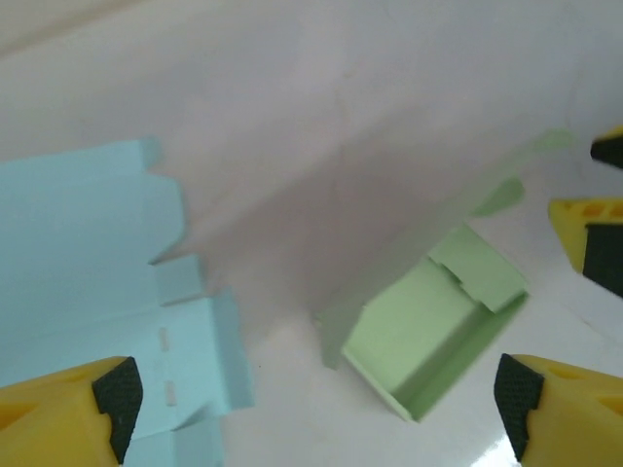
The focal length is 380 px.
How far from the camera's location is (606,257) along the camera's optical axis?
0.188 m

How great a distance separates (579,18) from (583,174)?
239mm

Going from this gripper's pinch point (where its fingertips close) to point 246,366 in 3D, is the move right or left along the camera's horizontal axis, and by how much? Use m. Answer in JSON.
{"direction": "left", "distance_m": 0.057}

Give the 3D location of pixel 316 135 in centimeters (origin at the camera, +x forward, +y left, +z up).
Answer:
(41.0, -0.5, 10.4)

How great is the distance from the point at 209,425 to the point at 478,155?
370mm

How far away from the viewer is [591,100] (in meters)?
0.446

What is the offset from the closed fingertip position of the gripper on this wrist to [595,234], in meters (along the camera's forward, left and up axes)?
(0.093, -0.138, 0.034)

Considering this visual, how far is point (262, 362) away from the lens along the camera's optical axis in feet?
1.071

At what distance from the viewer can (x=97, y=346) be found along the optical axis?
32.2 cm

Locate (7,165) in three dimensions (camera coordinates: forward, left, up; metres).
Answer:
(0.374, 0.301, 0.066)

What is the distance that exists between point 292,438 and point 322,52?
40.8cm

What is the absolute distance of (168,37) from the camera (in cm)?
44.8

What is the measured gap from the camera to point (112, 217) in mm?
364

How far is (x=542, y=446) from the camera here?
7.6 cm

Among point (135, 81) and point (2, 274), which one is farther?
point (135, 81)

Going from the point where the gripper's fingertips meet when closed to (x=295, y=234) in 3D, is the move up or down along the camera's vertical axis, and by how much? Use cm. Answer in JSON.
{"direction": "up", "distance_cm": 3.3}

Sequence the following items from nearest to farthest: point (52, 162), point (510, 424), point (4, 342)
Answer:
point (510, 424), point (4, 342), point (52, 162)

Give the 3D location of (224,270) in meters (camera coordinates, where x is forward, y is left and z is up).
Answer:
(0.353, 0.081, -0.035)

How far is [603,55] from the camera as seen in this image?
1.550ft

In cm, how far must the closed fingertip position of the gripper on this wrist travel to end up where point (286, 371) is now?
24.7

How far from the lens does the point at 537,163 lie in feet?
1.349

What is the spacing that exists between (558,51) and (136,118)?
50.9cm

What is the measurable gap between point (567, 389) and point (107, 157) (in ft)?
1.378

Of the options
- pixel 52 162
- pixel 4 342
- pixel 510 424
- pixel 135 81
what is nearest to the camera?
pixel 510 424

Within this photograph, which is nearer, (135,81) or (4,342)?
(4,342)

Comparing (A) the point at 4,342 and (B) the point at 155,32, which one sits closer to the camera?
(A) the point at 4,342

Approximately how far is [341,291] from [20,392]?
28.5 cm
